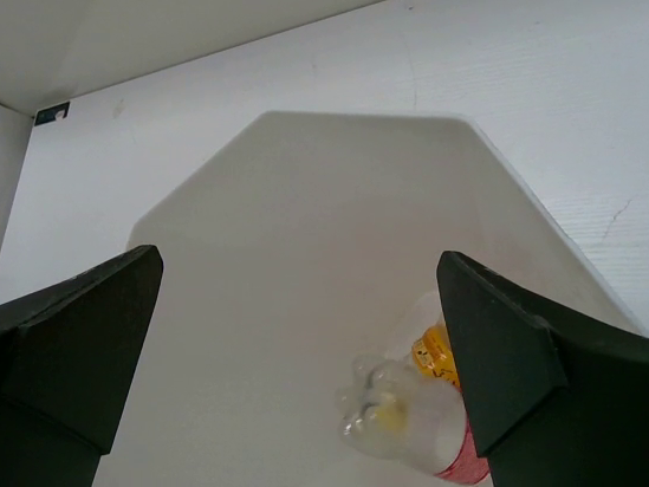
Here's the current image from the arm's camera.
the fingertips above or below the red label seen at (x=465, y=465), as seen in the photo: above
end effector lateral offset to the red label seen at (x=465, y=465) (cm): 12.5 to the right
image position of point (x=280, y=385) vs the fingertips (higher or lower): lower
